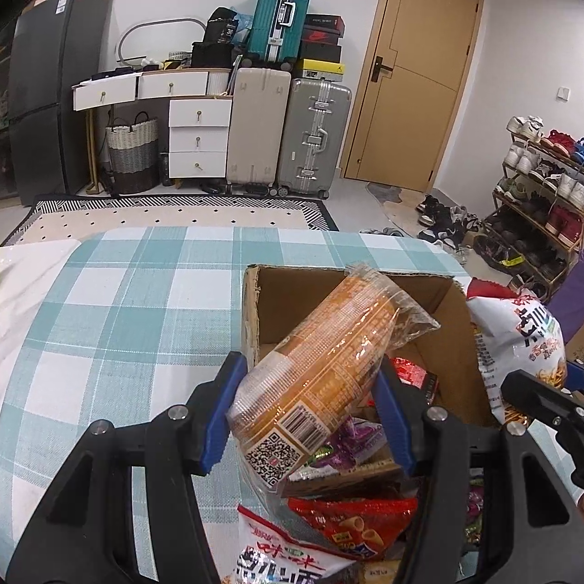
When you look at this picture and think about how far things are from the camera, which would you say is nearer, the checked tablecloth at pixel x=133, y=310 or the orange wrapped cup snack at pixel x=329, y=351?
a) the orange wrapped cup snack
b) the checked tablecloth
a
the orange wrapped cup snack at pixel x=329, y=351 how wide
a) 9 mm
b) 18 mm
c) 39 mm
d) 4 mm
c
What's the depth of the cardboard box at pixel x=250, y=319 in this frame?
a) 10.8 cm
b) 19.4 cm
b
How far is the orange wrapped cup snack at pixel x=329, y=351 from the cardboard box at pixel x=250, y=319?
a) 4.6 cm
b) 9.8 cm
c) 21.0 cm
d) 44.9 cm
b
